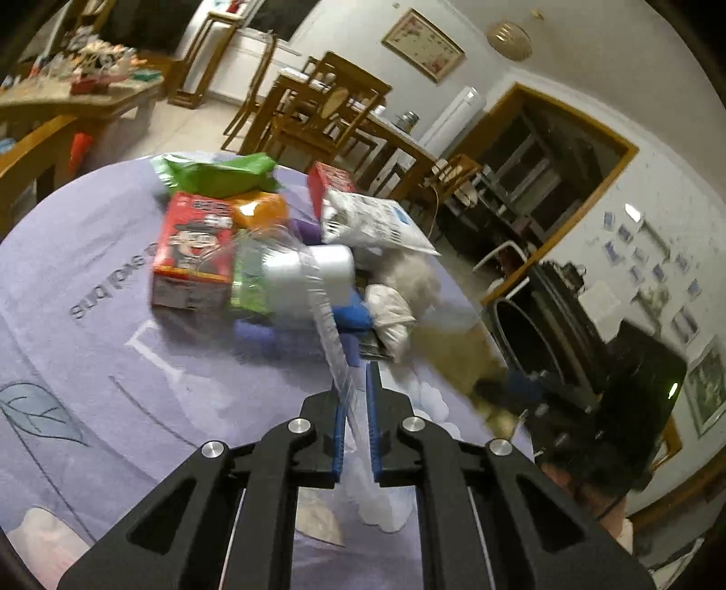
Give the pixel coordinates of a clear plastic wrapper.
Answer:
(334, 336)

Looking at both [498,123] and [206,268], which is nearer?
[206,268]

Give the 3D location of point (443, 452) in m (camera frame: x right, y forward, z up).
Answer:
(0.022, 0.063, -0.038)

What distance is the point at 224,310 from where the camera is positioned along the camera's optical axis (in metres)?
0.151

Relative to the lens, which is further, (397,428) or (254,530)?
(397,428)

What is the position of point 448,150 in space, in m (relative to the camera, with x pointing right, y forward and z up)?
(1.245, 3.281, 2.099)

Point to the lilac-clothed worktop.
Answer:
(114, 363)

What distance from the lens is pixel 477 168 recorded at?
2264 mm

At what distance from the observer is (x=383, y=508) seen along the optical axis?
13.2 centimetres

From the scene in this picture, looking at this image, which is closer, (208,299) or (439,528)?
(439,528)

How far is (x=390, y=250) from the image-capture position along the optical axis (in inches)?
9.42

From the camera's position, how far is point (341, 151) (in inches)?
126.22

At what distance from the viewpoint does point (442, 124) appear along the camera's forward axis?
2.880 metres

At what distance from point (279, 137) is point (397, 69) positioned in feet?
7.804

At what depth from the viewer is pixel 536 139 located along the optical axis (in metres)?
3.406

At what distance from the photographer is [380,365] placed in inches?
8.50

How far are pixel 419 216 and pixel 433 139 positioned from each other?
111.9 cm

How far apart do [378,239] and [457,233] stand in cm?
331.4

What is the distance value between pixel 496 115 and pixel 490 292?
2488 mm
